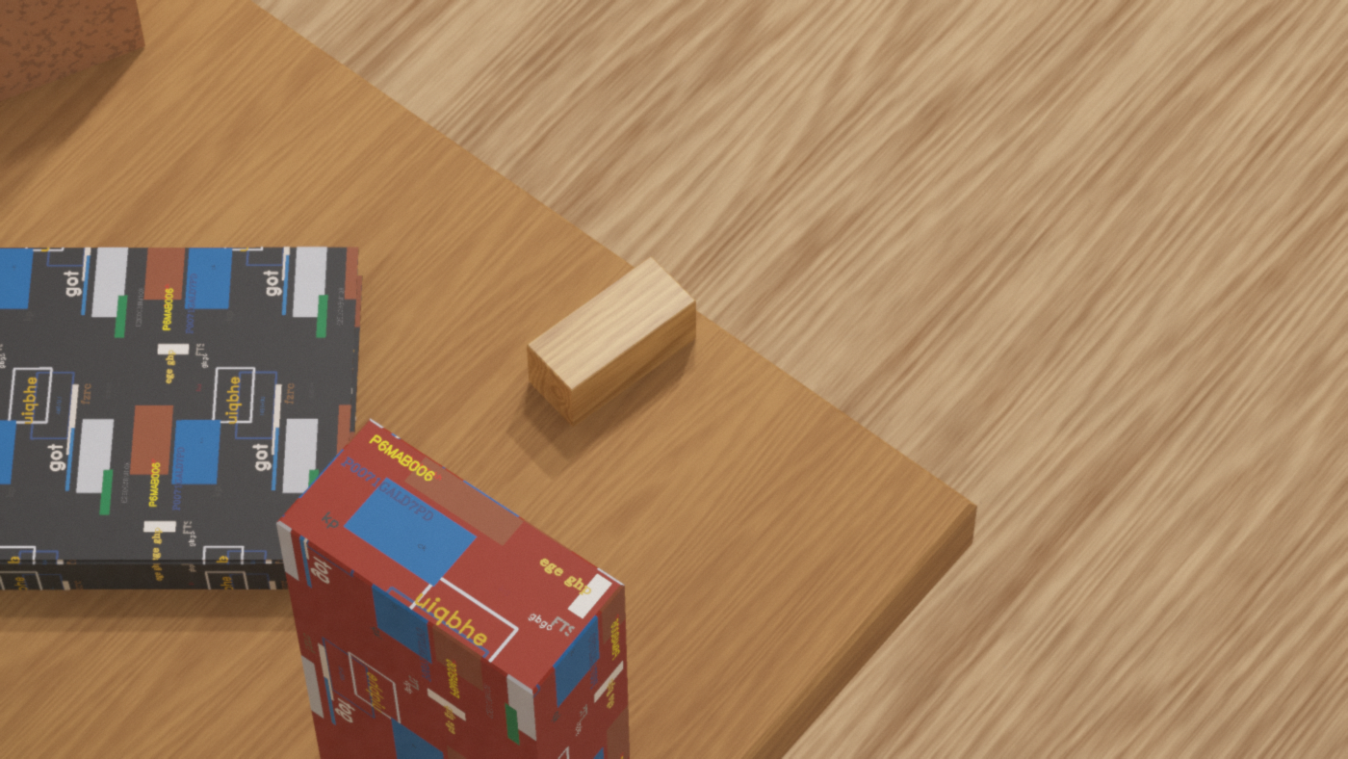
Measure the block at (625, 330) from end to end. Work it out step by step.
True span ≈ 5.8 cm
Edge pixels: (540, 393), (683, 288)
Span in the image = √((683 − 540)² + (393 − 288)²) = 177 px
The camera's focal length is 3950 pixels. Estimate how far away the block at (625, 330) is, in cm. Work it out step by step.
Distance from the camera = focal length × true span ÷ span in the image = 3950 × 5.8 ÷ 177 = 129.4 cm
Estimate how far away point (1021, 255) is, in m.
2.278
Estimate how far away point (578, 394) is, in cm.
128.5
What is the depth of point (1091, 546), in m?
2.180
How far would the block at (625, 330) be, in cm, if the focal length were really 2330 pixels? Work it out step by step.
Distance from the camera = focal length × true span ÷ span in the image = 2330 × 5.8 ÷ 177 = 76.4 cm
